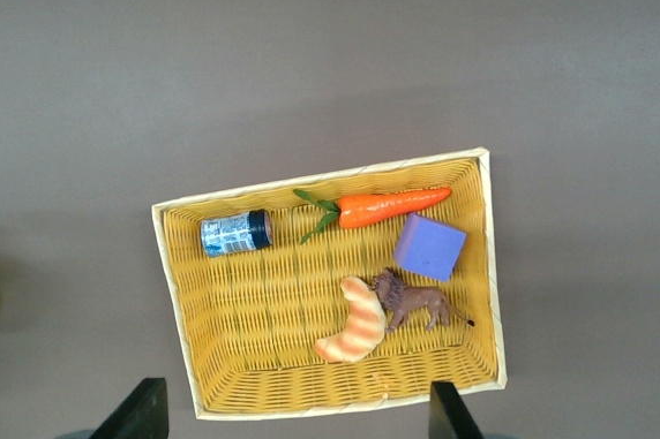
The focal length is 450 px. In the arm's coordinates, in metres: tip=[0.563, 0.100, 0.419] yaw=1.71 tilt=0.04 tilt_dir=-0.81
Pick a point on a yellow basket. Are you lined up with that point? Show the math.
Yellow basket: pixel (252, 310)
Going straight down, the gripper lands at: (332, 229)
Gap right in the picture ~ -0.108 m
Gap up in the picture ~ -0.109 m
Picture right, in the arm's axes = (cos(yaw), sin(yaw)) = (cos(1.71), sin(1.71)) = (-0.139, 0.990)
Picture up, in the arm's axes = (-sin(yaw), cos(yaw)) = (-0.990, -0.139)
Move = gap right * picture right + gap up * picture up = -0.108 * (-0.139, 0.990) + (-0.109) * (-0.990, -0.139) = (0.123, -0.092) m
Target = tip + move = (0.563, 0.100) + (0.123, -0.092) = (0.686, 0.008) m
Length of the move = sqrt(0.123**2 + (-0.092)**2) = 0.154 m
Lined up (within 0.02 m)? 0.154 >= 0.02, so no
